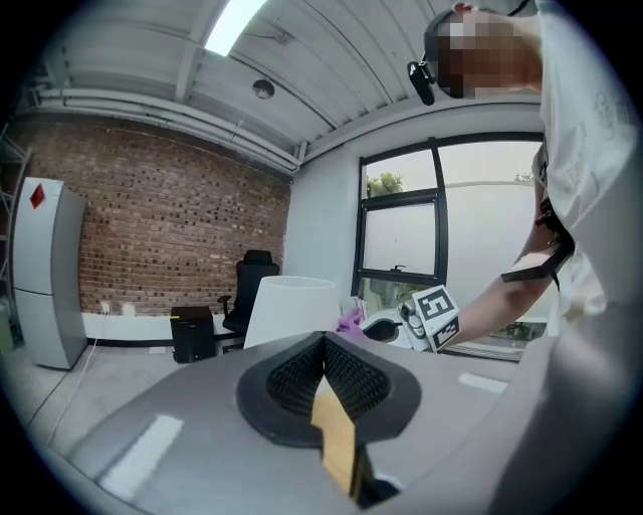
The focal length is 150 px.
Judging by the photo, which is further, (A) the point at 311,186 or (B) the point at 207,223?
(A) the point at 311,186

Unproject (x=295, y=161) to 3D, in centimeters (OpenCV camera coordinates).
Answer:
(-35.6, -134.8, 192.5)

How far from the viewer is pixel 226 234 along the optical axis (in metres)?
1.72

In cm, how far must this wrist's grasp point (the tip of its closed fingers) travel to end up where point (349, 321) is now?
17.5

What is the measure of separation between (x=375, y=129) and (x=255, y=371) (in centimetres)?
219.5

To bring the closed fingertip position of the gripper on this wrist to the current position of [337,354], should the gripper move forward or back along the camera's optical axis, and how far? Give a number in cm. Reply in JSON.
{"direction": "back", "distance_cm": 2.2}

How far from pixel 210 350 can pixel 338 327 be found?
5.668 ft

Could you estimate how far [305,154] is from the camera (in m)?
2.04

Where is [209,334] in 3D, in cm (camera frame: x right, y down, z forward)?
(-111.8, 77.9, 122.2)

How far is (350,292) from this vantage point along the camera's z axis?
1758 millimetres

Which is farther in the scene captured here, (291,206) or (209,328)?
(291,206)

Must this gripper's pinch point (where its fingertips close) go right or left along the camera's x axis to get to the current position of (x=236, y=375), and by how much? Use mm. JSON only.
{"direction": "left", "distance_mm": 49}

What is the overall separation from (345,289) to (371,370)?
165.8 cm

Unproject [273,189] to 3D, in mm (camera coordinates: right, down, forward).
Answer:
(-729, -1038, 2175)

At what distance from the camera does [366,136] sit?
1.53 metres

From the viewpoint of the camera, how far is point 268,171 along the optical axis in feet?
6.84

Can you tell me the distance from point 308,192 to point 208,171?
1371 mm

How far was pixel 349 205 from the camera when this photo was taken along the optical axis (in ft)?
5.52

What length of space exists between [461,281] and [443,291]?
1.35 meters

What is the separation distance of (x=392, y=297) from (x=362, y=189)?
4.425 ft

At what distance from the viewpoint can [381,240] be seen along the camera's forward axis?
1635 mm

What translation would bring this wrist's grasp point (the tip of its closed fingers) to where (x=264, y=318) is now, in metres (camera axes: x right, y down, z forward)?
(-0.098, 0.045, 0.116)

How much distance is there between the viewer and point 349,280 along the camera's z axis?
1.73 meters

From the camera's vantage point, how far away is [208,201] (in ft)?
5.00

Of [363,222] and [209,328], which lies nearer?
[209,328]

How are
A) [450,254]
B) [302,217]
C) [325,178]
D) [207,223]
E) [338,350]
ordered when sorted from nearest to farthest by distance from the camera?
1. [338,350]
2. [450,254]
3. [207,223]
4. [325,178]
5. [302,217]

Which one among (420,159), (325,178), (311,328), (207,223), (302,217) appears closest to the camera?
(311,328)
